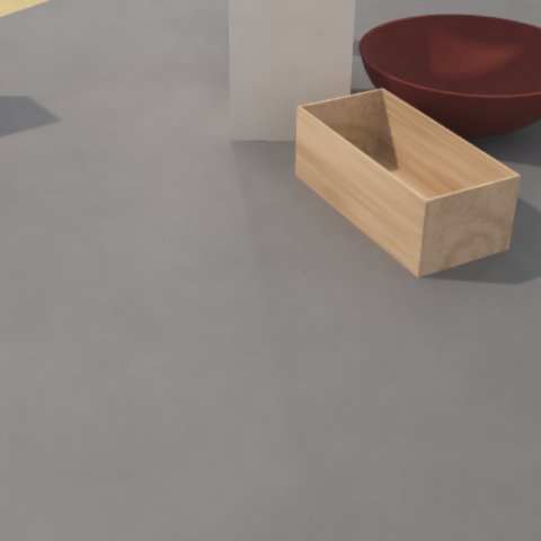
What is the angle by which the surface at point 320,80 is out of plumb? 0 deg
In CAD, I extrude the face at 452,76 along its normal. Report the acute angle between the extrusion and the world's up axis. 36 deg
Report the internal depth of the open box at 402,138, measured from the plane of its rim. 4.4 centimetres
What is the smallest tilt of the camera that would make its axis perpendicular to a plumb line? 33 deg
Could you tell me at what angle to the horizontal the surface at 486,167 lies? 90 deg
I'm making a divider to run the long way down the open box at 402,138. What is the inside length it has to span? 12.6 centimetres
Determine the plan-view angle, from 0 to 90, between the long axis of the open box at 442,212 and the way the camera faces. 29 deg
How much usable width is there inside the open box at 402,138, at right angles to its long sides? 5.7 centimetres
